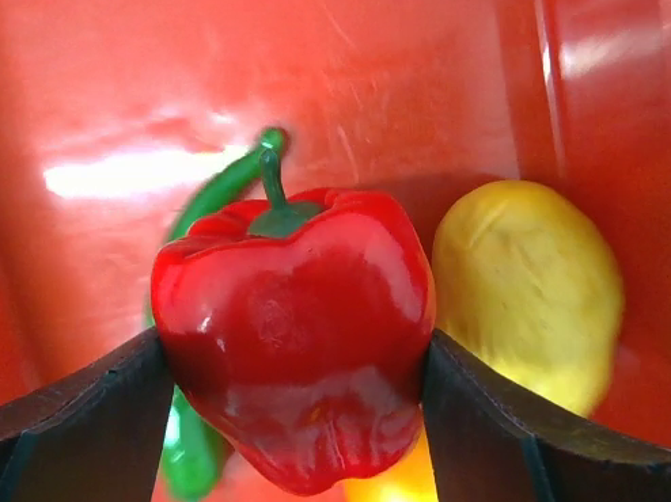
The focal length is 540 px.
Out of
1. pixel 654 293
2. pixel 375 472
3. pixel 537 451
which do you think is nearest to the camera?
pixel 537 451

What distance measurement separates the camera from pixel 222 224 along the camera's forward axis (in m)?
0.138

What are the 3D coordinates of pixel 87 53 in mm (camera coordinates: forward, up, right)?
(216, 81, -101)

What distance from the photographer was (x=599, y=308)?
0.553 feet

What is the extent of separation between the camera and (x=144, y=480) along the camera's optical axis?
0.117 metres

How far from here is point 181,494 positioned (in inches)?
8.72

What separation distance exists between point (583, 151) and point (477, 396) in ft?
0.425

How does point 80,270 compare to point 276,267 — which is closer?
point 276,267

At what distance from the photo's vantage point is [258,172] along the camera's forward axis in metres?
0.217

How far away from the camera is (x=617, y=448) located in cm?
6.8

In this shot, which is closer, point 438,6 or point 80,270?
point 438,6

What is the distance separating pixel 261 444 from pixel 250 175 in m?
0.117

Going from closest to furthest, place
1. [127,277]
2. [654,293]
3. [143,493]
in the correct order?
[143,493] < [654,293] < [127,277]

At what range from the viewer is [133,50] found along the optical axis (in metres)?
0.214

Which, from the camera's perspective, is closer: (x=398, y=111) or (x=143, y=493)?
(x=143, y=493)

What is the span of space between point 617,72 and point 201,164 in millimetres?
152

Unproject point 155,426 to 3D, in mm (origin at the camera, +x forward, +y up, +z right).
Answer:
(125, -42, -43)

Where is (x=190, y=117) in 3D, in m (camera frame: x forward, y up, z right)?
(0.218, 0.055, -0.059)

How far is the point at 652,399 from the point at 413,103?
13.3 cm

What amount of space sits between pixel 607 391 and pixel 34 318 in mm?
241

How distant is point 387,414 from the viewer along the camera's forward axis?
0.435 feet

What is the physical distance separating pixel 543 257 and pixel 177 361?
11.3 centimetres

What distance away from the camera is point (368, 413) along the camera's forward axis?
131 millimetres
